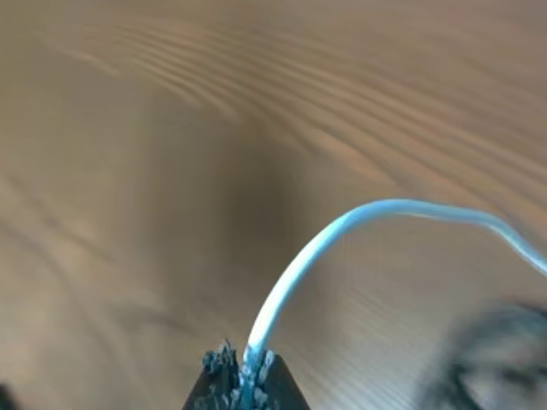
Operator: Distance from the surface at x=72, y=334 to the surface at x=103, y=154?
A. 0.293 m B. 0.417 m C. 0.206 m
Robot: C
Operator: Check if the surface at x=103, y=154 is closer to camera than the surface at x=524, y=316.
A. No B. Yes
Robot: A
Operator: Next, the distance between the surface at x=531, y=231 and the surface at x=332, y=379.
A. 0.163 m B. 0.260 m
Robot: A
Operator: Say which is nearer to the lens: the surface at x=72, y=334 or the surface at x=482, y=180.
A. the surface at x=482, y=180 B. the surface at x=72, y=334
Robot: A
Operator: Depth reading at the surface at x=105, y=366?
A. 0.316 m B. 0.503 m C. 0.125 m D. 0.198 m
Robot: B
